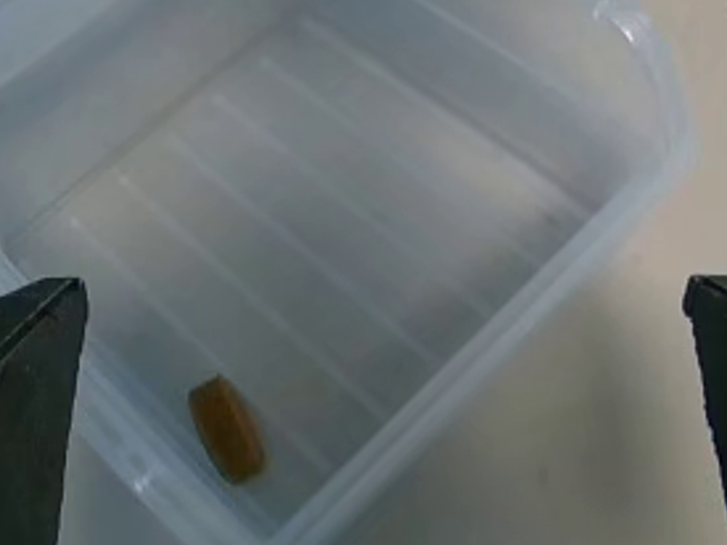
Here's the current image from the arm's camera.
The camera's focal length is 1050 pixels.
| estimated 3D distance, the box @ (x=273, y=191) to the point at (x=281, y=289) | 2.3 cm |
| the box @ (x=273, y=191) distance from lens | 20.0 cm |
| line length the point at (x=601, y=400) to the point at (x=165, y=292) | 7.9 cm |
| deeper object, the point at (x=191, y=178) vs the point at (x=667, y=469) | the point at (x=191, y=178) |
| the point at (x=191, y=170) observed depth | 20.6 cm |
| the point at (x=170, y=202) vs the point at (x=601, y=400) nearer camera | the point at (x=601, y=400) |
